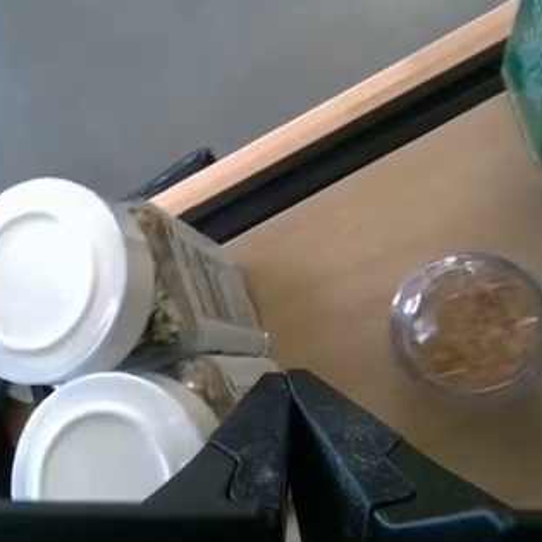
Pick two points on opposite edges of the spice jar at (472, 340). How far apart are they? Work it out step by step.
Actual span ≈ 3.5 cm
Opposite edges: (472, 253), (472, 396)
Span in the image = 396 − 253 = 143 px
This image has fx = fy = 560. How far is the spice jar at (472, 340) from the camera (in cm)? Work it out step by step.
Distance = focal length × actual span ÷ span in the image = 560 × 3.5 ÷ 143 = 13.7 cm
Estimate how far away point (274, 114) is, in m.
1.103
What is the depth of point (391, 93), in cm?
23.5
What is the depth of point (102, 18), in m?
1.284
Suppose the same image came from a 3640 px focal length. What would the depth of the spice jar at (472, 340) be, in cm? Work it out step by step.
Distance = focal length × actual span ÷ span in the image = 3640 × 3.5 ÷ 143 = 89.1 cm
